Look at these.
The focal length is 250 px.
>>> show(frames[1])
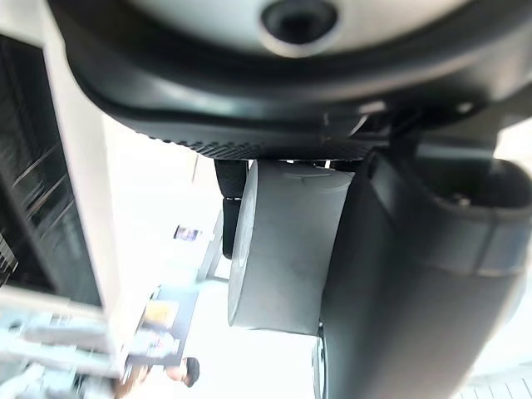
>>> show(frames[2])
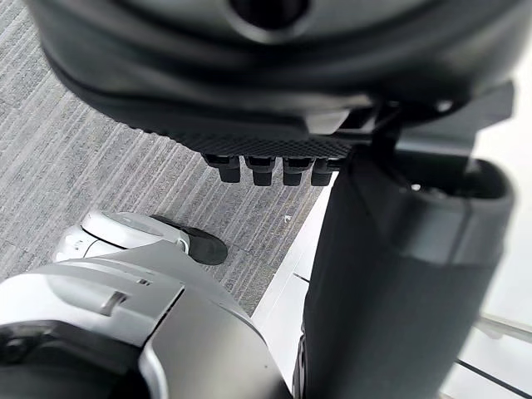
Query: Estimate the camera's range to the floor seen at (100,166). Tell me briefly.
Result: Maybe 53.6 centimeters.
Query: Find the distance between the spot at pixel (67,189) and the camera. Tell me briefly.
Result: Approximately 52.1 centimeters.
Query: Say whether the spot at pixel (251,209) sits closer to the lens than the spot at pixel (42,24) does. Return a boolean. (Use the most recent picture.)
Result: False
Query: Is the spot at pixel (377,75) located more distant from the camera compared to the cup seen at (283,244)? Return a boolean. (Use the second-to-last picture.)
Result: False
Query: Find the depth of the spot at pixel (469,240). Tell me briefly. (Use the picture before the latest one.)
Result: It's 3.5 centimeters away.
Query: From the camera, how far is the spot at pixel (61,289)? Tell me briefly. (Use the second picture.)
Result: It's roughly 7.6 centimeters from the lens.
